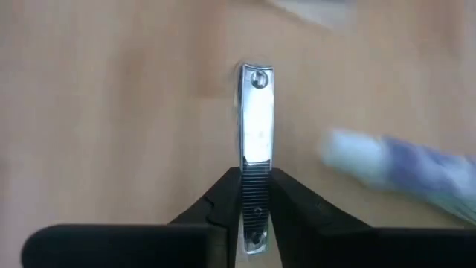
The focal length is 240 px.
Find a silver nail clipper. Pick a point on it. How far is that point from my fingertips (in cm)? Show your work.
Where the fingertips would meet: pixel (259, 176), depth ≈ 10.9 cm
Silver nail clipper: pixel (256, 126), depth ≈ 10.7 cm
Ahead = object depth - fingertip depth = 10.7 - 10.9 = -0.2 cm
Right of the fingertips ≈ -0.1 cm
Down from the fingertips ≈ -2.2 cm
Total distance = √(ahead² + right² + down²) = √((-0.2)² + (-0.1)² + (-2.2)²) = 2.2 cm
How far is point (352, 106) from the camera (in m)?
0.122
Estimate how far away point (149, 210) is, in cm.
12.5
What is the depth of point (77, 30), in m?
0.150
